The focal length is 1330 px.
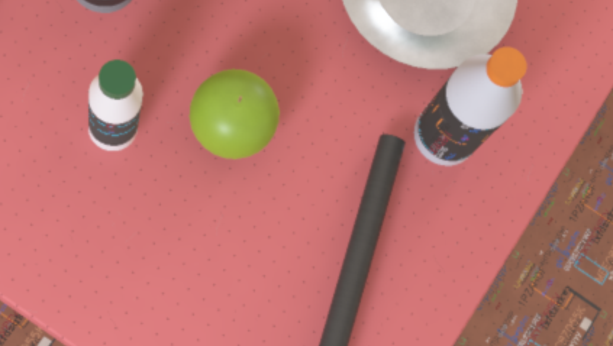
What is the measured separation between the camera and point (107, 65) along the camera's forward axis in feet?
3.511

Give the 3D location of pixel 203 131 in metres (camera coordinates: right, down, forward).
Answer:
(-0.089, -0.037, 1.156)

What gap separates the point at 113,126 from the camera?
1.123m

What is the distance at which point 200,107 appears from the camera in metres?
1.154

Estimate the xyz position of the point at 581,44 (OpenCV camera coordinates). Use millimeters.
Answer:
(268, -126, 1298)

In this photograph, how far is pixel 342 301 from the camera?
1.165 meters

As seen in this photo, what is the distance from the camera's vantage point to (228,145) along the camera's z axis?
1.154m

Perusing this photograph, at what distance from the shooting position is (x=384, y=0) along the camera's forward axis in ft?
4.172

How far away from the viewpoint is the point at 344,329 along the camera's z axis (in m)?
1.158

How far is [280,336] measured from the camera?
3.848 feet

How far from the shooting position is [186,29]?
1235 millimetres

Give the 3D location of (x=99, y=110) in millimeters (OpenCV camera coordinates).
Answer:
(-171, -52, 1099)
